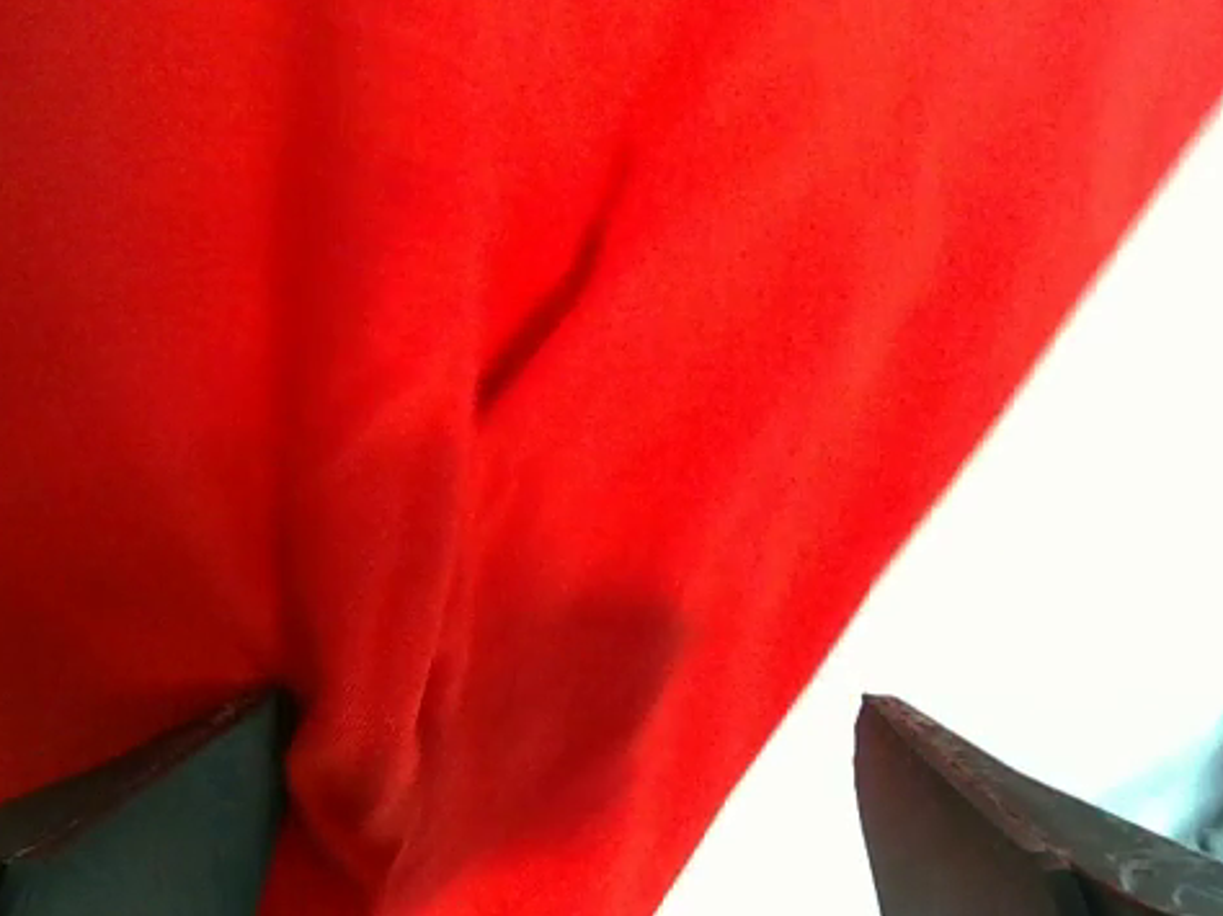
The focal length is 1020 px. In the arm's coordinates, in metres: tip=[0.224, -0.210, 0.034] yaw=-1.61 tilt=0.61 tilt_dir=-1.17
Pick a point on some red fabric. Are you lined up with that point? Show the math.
Red fabric: at (481, 359)
Where the gripper would land, going straight down: (509, 650)
Gap right in the image ≈ 0.001 m
Gap up in the image ≈ 0.046 m
Image right, in the arm's axes = (cos(yaw), sin(yaw)) = (cos(-1.61), sin(-1.61)) = (-0.039, -0.999)
Image up, in the arm's axes = (-sin(yaw), cos(yaw)) = (0.999, -0.039)
Move = gap right × image right + gap up × image up = 0.001 × (-0.039, -0.999) + 0.046 × (0.999, -0.039) = (0.046, -0.003) m
Goal = tip + move = (0.224, -0.210) + (0.046, -0.003) = (0.270, -0.213) m
Distance to move = √(0.046² + (-0.003)²) = 0.046 m
Lined up (within 0.02 m)? 0.046 ≥ 0.02, so no
